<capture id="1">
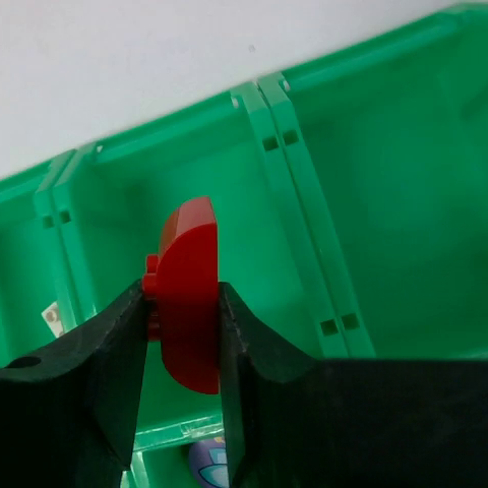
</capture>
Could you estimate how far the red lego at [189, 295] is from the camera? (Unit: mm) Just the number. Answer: 128
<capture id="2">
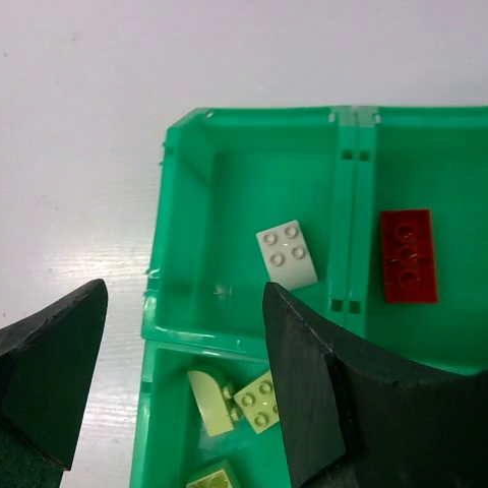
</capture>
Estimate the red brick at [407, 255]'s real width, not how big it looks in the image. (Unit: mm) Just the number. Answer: 32
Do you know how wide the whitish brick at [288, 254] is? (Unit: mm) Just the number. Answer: 31
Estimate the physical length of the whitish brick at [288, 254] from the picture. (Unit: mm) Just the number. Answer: 47
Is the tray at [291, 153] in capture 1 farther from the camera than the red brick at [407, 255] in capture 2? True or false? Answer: false
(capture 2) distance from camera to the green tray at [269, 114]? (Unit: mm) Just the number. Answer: 293
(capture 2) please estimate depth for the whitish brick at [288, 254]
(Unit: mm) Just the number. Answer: 286
